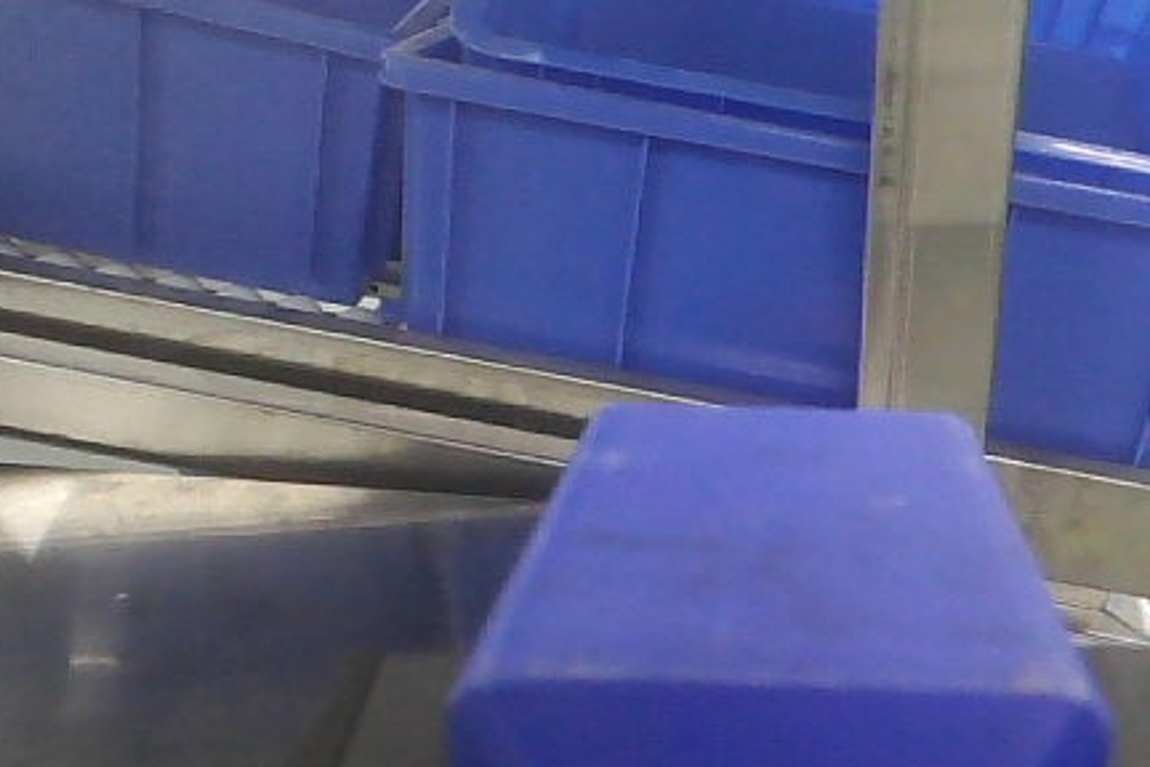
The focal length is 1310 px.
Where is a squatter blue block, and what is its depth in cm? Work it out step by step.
Location: (778, 709)
Edges: (453, 735), (1108, 735)
Size in pixels = 1108 − 453 = 655 px
Actual size ≈ 3.9 cm
Distance = focal length × actual size / size in pixels = 1310 × 3.9 / 655 = 7.8 cm
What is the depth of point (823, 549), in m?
0.09
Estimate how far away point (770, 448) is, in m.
0.11
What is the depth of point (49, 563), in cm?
59.9
